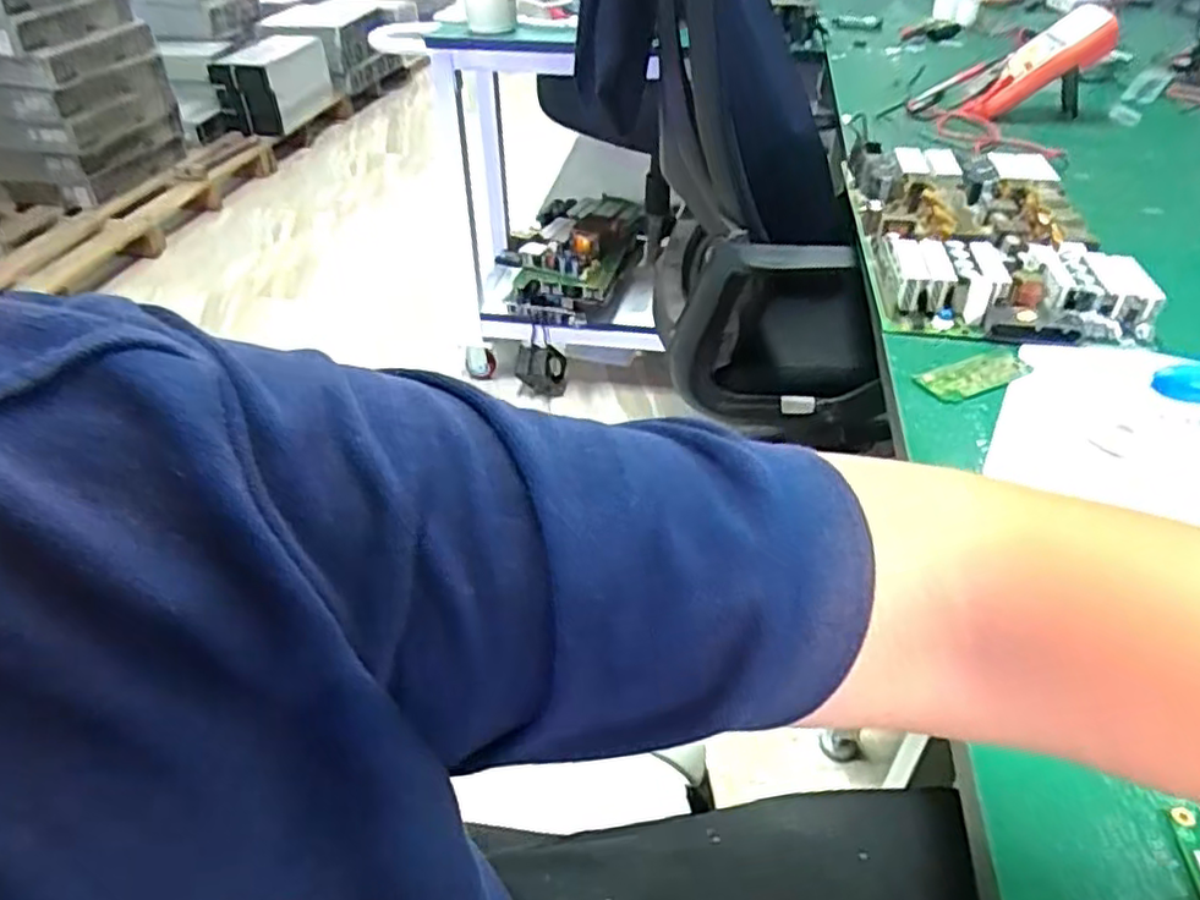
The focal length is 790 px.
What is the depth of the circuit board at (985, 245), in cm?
72.1
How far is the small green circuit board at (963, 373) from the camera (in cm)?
55.6
